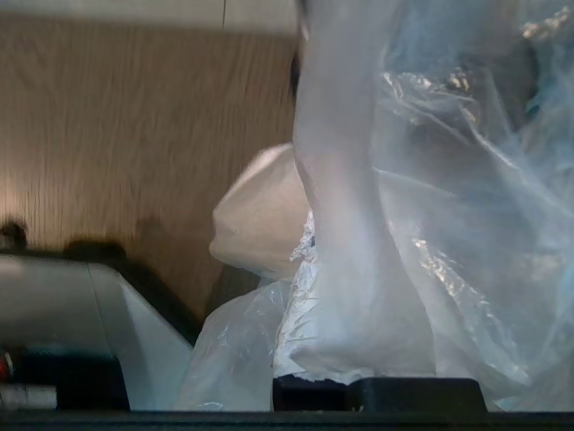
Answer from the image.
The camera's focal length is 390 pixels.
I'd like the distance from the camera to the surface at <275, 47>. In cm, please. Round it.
69

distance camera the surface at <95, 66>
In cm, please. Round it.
70

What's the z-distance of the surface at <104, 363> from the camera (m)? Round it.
0.46

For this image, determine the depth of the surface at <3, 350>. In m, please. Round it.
0.47

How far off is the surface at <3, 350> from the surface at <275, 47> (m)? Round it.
0.59

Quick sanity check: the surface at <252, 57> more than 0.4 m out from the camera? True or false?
True

